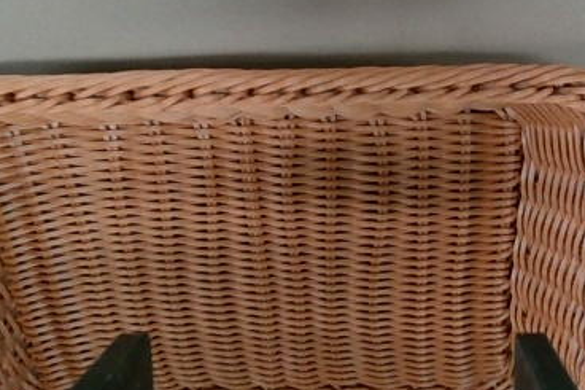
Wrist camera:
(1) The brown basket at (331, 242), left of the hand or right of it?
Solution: left
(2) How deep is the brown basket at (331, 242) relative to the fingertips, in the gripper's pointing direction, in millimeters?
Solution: 158 millimeters
